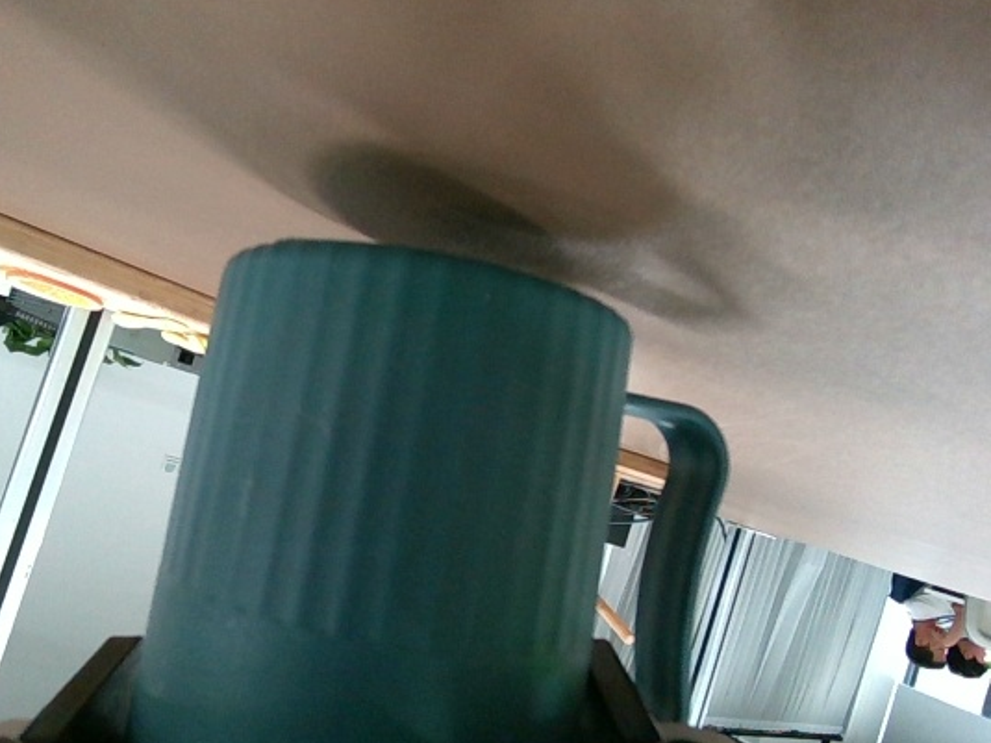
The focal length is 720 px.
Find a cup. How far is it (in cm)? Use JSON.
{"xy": [399, 512], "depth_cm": 10.1}
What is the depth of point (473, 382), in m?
0.10
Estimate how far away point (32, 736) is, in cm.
11.4
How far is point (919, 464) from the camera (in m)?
0.21
